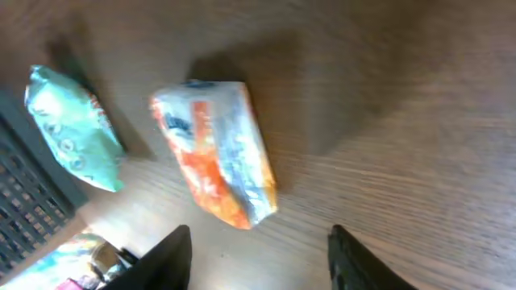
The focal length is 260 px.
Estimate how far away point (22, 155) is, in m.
0.499
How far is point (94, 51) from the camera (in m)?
0.190
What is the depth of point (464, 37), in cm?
6.6
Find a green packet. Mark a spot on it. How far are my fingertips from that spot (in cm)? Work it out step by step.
Where the fingertips would meet: at (255, 240), depth ≈ 9.5 cm
Green packet: at (65, 109), depth ≈ 21.1 cm
Forward = object depth - fingertip depth = 21.1 - 9.5 = 11.6 cm
Right of the fingertips ≈ -15.5 cm
Down from the fingertips ≈ -6.3 cm
Total distance = √(forward² + right² + down²) = √(11.6² + (-15.5)² + (-6.3)²) = 20.4 cm
